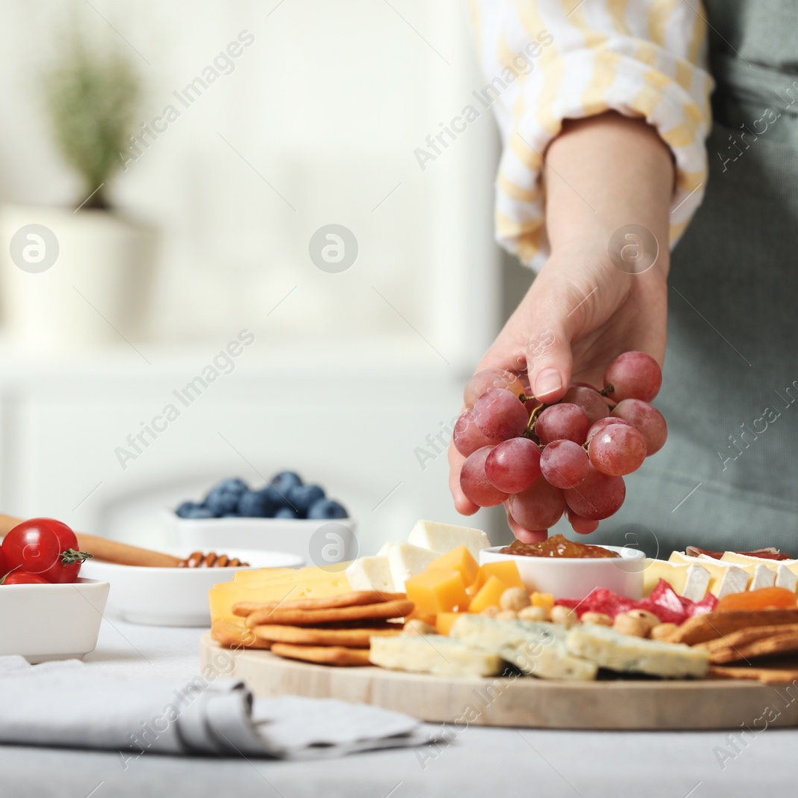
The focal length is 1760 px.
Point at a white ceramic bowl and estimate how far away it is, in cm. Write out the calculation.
Position in the image: (174, 585)
Edges: (110, 597), (304, 564)
Span in the image = √((304 - 110)² + (597 - 564)²) = 197 px
Real span ≈ 10.0 cm
Depth = focal length · real span / span in the image = 1760 · 10.0 / 197 = 89.3 cm
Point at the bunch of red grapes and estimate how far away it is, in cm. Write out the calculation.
Position in the image: (559, 443)
Edges: (461, 472), (660, 414)
Span in the image = √((660 - 461)² + (472 - 414)²) = 207 px
Real span ≈ 9.7 cm
Depth = focal length · real span / span in the image = 1760 · 9.7 / 207 = 82.5 cm
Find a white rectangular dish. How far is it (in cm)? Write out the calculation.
Position in the image: (260, 536)
Edges: (164, 522), (354, 534)
Span in the image = √((354 - 164)² + (534 - 522)²) = 190 px
Real span ≈ 11.2 cm
Depth = focal length · real span / span in the image = 1760 · 11.2 / 190 = 103.7 cm
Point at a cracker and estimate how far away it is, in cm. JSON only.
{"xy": [756, 618], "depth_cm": 71.8}
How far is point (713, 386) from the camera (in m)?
1.185
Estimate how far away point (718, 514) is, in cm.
116.8
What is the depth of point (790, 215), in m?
1.129
